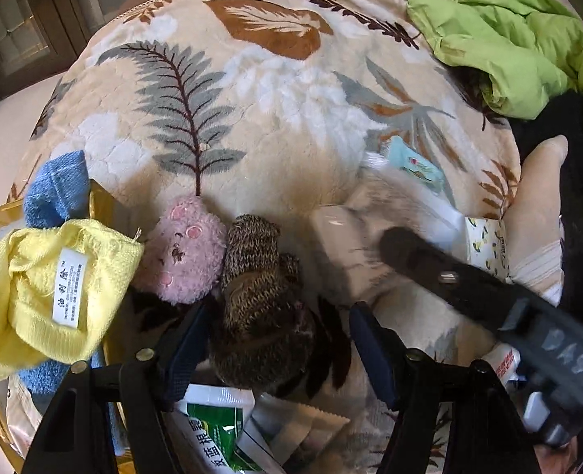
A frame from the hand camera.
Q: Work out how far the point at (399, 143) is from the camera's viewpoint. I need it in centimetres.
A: Its depth is about 16.1 centimetres.
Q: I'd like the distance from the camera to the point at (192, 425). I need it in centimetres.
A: Roughly 9.9 centimetres from the viewpoint.
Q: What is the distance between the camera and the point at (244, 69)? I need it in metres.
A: About 0.166 metres from the camera.
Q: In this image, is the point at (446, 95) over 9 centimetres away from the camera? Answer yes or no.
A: Yes.
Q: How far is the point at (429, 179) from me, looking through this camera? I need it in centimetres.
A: I'd estimate 15.9 centimetres.
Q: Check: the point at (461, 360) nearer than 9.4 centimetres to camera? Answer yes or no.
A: No.
